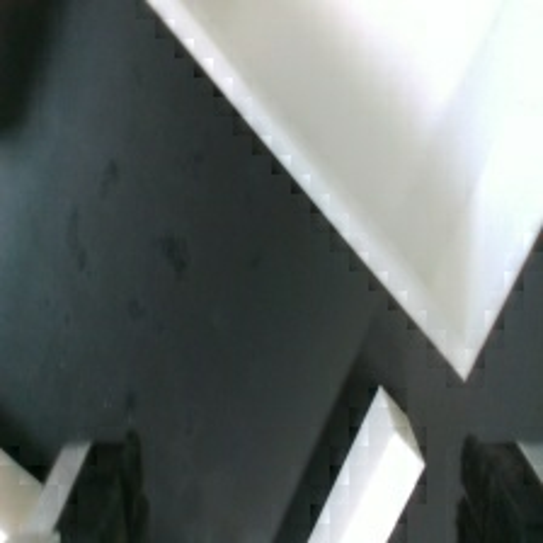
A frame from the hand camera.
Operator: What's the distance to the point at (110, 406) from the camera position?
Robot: 23.4 centimeters
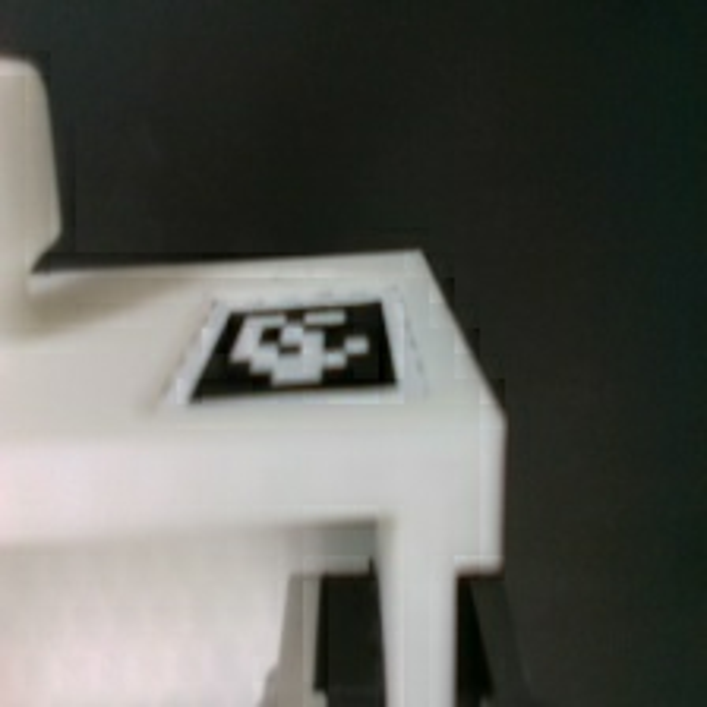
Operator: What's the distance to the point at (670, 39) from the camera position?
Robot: 12.7 centimeters
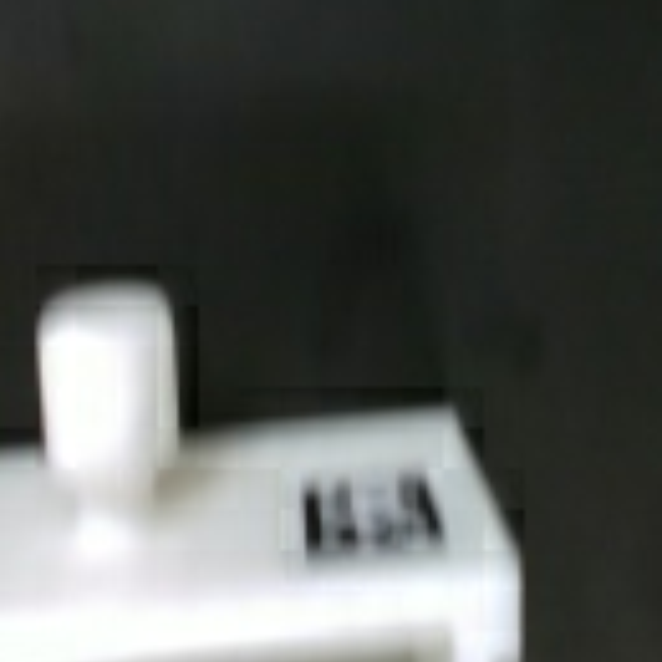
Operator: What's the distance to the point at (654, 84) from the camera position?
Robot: 14.1 centimeters
